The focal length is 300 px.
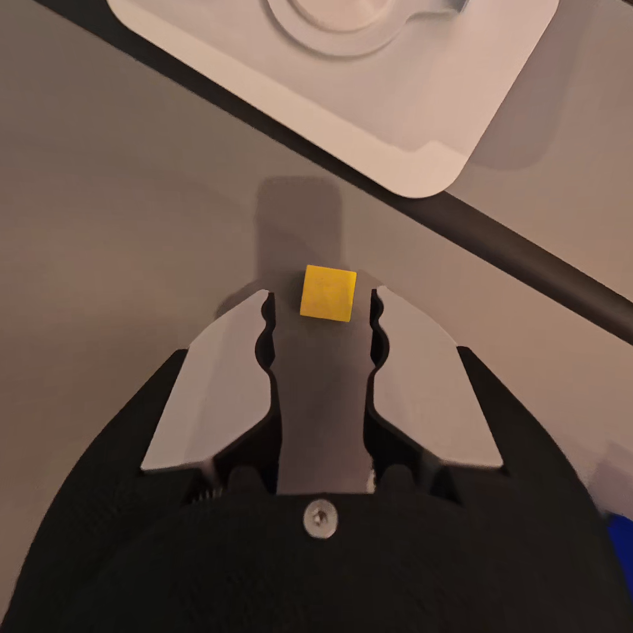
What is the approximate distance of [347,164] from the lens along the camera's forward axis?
0.17 m

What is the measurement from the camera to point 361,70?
167 millimetres

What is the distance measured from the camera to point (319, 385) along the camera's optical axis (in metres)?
0.17

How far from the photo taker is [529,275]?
6.83 inches

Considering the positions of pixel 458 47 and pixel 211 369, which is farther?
pixel 458 47

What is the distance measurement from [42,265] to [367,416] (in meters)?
0.20

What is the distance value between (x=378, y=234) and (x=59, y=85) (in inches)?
7.72

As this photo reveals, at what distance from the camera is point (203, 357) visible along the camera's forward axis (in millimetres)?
92

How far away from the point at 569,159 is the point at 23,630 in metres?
0.27

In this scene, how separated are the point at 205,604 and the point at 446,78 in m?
0.23

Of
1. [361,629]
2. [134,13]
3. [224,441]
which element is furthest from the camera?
[134,13]

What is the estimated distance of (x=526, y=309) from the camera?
0.17 m

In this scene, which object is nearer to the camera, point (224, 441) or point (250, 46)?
point (224, 441)

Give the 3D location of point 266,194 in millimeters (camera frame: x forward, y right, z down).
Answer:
(171, -28, -70)

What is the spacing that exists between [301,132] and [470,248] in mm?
118

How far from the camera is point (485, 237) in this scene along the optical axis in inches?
6.81

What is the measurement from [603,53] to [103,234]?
312 mm

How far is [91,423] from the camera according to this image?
0.564 feet

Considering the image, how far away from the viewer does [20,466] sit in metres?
0.17

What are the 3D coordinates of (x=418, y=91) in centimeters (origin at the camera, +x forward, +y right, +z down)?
(16.7, 5.9, -12.9)

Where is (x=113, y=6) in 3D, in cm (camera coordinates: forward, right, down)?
(16.4, -11.1, -17.0)

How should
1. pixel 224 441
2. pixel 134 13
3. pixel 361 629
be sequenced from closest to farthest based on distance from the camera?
pixel 361 629 → pixel 224 441 → pixel 134 13

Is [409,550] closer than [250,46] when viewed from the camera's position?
Yes
